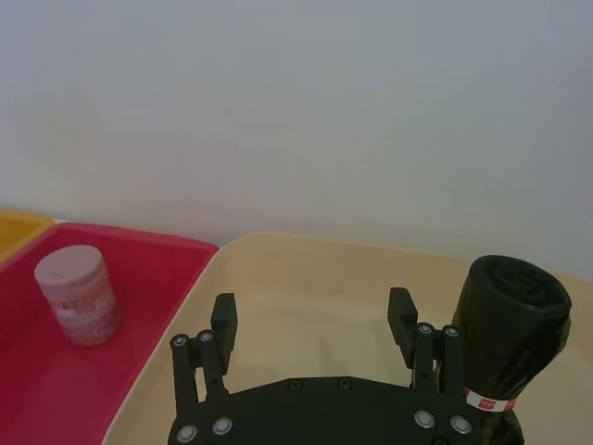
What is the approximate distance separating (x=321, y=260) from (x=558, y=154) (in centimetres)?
22.5

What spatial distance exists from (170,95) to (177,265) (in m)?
0.167

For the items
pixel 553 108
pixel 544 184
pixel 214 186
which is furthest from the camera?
pixel 214 186

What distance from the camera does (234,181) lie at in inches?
15.82

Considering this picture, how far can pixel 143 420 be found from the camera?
22.4 centimetres

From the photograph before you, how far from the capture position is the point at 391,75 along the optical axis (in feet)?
0.971

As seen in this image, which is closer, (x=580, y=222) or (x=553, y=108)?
(x=553, y=108)

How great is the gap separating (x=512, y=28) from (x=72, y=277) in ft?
1.248

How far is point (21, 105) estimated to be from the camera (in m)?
0.411

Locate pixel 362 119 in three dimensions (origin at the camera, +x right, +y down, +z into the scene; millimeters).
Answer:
(62, -92, 324)

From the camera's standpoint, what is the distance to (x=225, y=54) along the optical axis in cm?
31.6

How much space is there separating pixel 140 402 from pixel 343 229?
256 mm

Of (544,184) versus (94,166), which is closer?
(544,184)

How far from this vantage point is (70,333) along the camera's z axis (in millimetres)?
313

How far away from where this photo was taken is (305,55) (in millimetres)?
301

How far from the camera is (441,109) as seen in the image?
0.305 meters

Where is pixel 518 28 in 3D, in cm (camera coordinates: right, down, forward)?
(16.1, -14.0, 25.9)

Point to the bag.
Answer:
(512, 324)
